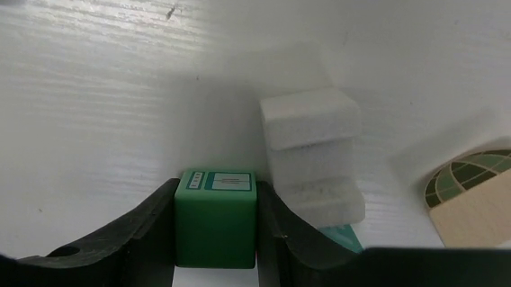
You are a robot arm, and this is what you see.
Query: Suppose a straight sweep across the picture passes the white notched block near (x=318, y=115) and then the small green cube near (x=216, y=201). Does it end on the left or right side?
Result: left
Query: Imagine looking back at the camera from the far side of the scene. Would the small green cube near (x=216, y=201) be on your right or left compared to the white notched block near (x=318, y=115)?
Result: right
